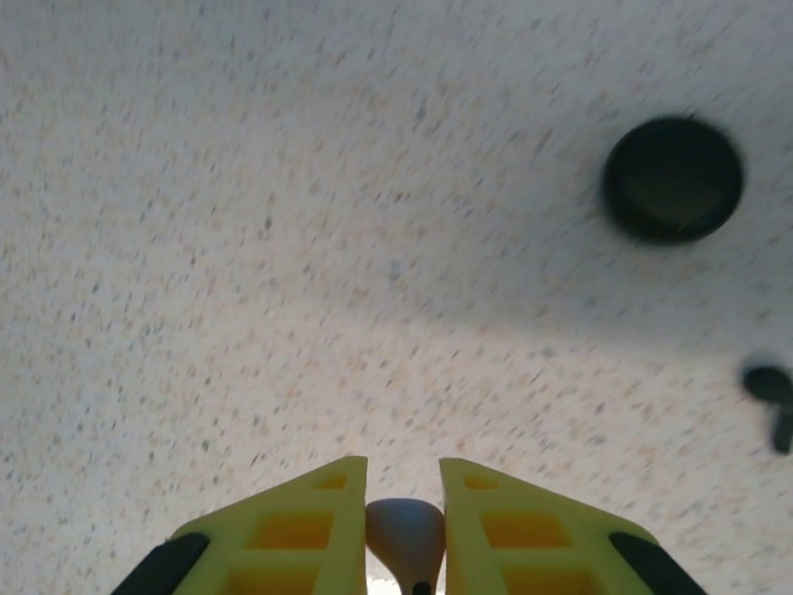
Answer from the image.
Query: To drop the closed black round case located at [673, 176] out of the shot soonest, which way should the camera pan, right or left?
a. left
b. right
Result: a
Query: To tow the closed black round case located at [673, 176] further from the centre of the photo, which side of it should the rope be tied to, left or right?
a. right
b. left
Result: a
